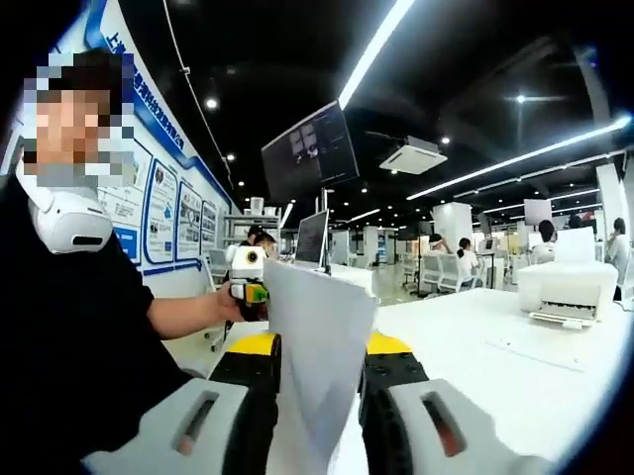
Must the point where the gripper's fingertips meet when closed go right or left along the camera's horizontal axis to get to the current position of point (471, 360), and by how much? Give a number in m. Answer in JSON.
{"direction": "right", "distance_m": 0.285}

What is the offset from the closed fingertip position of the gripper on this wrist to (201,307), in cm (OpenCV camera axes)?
(-25.8, 8.6, 24.8)

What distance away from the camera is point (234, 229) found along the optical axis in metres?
5.416

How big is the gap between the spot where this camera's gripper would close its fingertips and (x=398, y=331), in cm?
46.2

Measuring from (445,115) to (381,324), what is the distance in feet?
10.149

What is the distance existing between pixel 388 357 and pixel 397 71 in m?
2.669

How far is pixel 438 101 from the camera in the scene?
1963mm

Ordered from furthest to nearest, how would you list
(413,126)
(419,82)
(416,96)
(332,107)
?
(413,126) → (416,96) → (419,82) → (332,107)

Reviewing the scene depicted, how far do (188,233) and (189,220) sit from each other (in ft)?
0.658

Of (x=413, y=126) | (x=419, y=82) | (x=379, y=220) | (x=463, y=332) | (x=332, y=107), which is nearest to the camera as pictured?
(x=463, y=332)

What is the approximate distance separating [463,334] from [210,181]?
438.0cm

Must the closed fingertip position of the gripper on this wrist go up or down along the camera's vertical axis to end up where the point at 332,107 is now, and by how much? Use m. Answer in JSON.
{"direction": "up", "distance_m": 0.624}

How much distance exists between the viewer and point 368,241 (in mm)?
5137

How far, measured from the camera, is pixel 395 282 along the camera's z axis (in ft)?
16.056

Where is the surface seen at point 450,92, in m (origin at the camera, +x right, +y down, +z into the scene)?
(1.677, -1.881, 1.734)

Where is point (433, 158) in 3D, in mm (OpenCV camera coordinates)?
(1949, -1382, 2943)

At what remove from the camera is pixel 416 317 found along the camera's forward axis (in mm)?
592

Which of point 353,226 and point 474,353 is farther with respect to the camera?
point 353,226

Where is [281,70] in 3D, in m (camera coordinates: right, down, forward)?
(-0.409, -1.922, 1.752)

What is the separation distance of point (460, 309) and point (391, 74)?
2.449 meters

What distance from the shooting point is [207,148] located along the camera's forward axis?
3.034 metres

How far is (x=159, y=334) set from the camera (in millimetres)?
336

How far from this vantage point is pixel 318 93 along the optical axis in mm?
2151

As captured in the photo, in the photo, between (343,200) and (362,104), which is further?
(343,200)

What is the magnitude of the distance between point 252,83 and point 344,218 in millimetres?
4066

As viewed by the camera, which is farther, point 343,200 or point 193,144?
point 343,200

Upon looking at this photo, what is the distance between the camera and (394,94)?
2.041 metres
